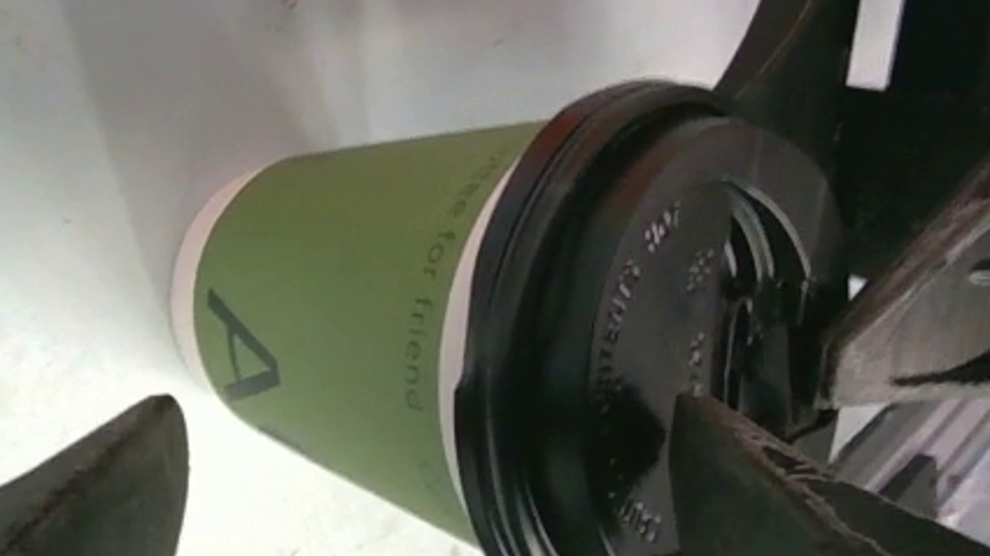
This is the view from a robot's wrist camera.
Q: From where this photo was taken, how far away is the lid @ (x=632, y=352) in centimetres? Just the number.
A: 13.9
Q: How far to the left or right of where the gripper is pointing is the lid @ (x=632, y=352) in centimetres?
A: 2.9 right
